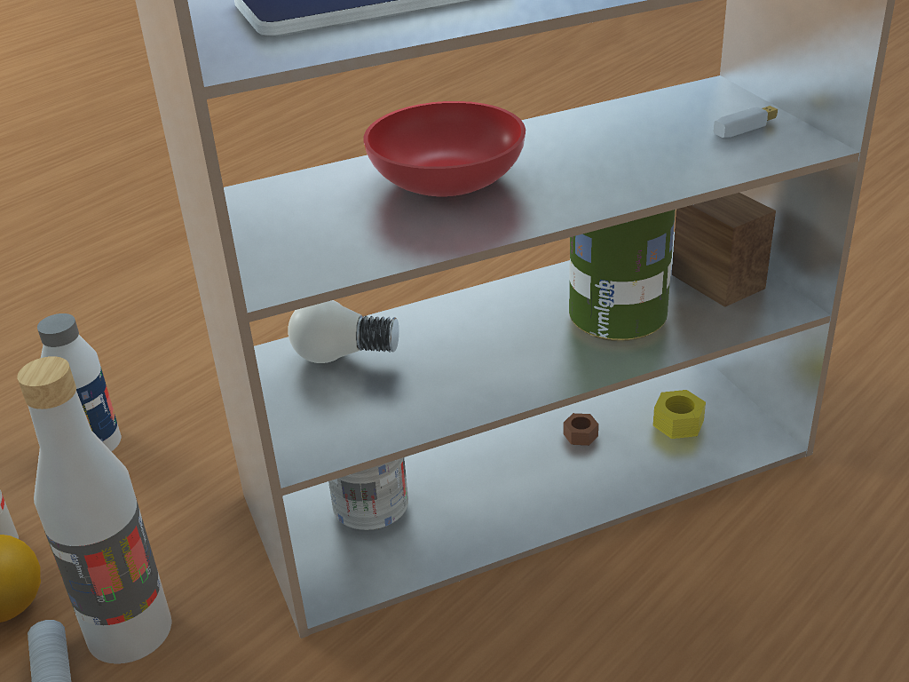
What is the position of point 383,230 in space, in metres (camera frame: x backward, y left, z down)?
(-0.679, 0.044, -0.069)

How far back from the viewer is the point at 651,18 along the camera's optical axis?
5.893 feet

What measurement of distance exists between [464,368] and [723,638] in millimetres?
260

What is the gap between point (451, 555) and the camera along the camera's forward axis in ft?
2.662

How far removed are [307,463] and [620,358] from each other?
239mm

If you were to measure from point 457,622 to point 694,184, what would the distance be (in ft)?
1.131

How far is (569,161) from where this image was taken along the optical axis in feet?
2.451

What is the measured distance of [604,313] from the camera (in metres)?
0.782

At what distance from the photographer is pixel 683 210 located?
0.830 meters

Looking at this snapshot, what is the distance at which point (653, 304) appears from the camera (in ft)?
2.566

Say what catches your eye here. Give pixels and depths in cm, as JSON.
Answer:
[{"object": "bulb", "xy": [339, 332], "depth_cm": 76.7}, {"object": "can", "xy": [622, 278], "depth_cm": 76.2}]

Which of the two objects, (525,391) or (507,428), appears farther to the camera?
(507,428)

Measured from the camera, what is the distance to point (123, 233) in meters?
1.269

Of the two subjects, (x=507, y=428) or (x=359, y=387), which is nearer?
(x=359, y=387)

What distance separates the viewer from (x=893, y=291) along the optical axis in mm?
1086

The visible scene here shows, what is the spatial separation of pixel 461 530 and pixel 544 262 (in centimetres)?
41.7

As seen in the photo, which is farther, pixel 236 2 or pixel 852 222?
pixel 852 222

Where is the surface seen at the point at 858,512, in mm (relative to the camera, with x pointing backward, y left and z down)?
(-835, -313, 133)
